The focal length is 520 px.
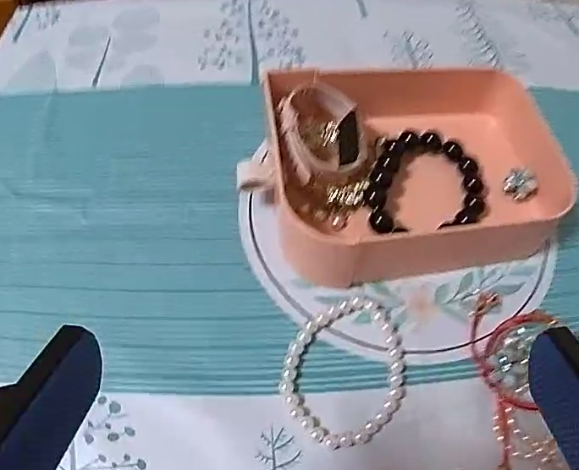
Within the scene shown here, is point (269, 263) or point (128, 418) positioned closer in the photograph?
point (128, 418)

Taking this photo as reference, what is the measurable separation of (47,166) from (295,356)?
0.21 metres

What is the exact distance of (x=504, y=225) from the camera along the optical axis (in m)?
0.26

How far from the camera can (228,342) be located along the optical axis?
0.900ft

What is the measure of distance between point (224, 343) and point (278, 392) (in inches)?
1.54

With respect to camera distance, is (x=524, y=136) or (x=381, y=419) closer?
(x=381, y=419)

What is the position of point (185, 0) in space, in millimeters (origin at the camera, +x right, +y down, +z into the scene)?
(-99, -217, 446)

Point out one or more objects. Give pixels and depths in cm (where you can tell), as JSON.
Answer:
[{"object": "pink tray", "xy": [554, 167], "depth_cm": 29.8}, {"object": "black bead bracelet", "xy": [427, 182]}, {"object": "pearl bracelet", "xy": [344, 383]}, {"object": "red cord bracelet", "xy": [499, 357]}]

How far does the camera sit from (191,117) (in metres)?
0.36

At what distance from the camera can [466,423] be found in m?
0.25

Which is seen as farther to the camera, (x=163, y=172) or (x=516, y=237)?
(x=163, y=172)

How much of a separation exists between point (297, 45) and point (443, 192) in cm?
18.0

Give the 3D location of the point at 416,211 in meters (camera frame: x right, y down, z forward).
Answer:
(0.079, -0.014, 0.319)

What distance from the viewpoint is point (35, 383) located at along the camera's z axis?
89 mm

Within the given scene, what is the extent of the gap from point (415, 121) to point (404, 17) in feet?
0.46

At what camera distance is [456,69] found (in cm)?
33.0

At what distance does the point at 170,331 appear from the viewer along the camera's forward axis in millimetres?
276

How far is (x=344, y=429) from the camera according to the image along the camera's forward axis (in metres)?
0.25
